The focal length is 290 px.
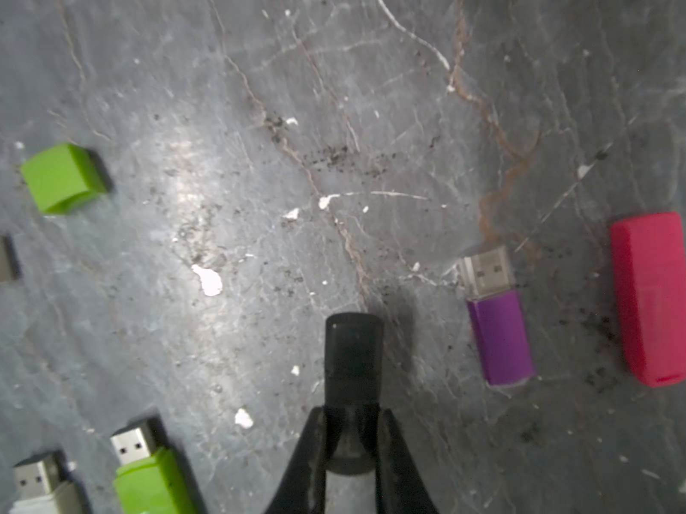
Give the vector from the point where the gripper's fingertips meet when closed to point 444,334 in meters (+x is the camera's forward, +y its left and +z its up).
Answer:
(0.014, -0.034, 0.023)

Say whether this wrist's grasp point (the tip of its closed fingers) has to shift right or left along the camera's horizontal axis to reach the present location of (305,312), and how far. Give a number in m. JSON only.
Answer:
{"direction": "left", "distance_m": 0.019}

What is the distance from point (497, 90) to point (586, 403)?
4.63 inches

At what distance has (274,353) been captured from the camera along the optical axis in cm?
11.2

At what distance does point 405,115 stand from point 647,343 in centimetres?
11.4

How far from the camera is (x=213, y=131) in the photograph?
105 millimetres

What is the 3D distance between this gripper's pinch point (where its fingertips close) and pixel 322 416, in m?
0.013

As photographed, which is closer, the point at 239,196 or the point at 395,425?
the point at 395,425

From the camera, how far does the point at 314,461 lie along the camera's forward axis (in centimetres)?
7.5

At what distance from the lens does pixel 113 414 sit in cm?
11.7

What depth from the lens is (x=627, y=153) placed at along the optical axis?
0.100 meters

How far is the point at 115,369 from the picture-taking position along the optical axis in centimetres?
11.5

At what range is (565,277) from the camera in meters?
0.105

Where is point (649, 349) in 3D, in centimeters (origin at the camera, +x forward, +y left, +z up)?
(9.8, -10.9, -3.1)

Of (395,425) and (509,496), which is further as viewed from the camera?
(509,496)

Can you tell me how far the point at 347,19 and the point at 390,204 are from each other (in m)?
0.061

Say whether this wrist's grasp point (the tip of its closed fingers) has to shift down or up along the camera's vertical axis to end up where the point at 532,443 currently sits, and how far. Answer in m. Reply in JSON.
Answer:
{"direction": "down", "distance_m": 0.019}

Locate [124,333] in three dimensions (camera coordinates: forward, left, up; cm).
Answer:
(11.4, 8.3, -2.7)

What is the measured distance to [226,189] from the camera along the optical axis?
10.7cm

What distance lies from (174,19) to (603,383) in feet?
0.663

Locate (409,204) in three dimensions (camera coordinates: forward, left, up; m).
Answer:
(0.105, -0.025, 0.018)

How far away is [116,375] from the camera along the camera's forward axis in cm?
11.6

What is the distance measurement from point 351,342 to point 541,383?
0.082m

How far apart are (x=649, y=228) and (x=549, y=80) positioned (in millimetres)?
59
